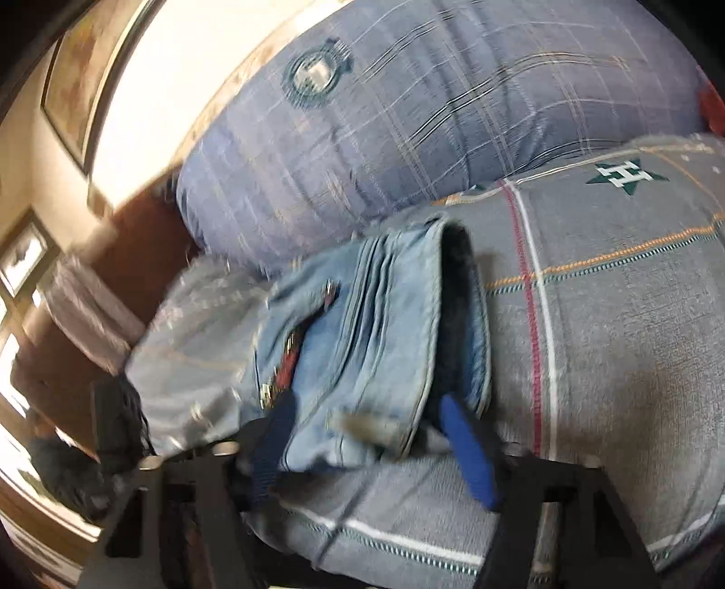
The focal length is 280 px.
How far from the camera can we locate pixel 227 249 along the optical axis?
67.5 cm

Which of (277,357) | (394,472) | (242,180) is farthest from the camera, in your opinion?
(242,180)

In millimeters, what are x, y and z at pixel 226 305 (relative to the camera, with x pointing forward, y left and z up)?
(568, 315, 25)

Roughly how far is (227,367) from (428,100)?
562 millimetres

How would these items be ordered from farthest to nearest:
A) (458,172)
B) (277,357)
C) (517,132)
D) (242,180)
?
(242,180)
(458,172)
(517,132)
(277,357)

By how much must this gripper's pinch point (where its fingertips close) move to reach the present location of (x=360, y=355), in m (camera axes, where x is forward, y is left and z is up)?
(0.053, 0.006, 0.011)

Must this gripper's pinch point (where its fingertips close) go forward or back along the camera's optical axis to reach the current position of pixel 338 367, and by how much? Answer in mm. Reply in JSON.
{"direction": "forward", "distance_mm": 58}

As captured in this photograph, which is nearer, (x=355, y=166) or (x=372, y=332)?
(x=372, y=332)

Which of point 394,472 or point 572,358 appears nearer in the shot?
point 572,358

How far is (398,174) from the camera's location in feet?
1.421

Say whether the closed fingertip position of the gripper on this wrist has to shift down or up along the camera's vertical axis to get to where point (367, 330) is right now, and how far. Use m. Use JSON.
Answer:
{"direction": "up", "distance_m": 0.027}

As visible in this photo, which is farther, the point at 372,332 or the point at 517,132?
the point at 517,132

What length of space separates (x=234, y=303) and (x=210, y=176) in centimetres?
35.5

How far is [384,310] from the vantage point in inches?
7.21

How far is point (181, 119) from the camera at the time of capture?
2.206 feet

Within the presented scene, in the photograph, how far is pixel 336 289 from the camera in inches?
8.52

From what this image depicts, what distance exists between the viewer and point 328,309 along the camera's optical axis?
0.694 feet

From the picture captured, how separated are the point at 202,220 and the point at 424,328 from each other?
30.09 inches

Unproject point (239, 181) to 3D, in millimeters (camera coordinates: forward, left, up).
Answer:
(553, 302, 318)

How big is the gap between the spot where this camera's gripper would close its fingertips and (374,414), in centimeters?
2.6

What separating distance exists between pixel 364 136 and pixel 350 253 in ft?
1.059

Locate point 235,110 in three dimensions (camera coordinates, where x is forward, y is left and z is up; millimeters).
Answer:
(461, 306, 478)

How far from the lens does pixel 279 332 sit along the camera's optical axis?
0.235m

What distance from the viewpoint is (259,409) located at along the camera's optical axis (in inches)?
8.17

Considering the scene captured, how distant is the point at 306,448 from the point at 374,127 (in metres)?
0.473

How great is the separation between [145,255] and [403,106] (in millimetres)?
782

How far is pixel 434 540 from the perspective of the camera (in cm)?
13.1
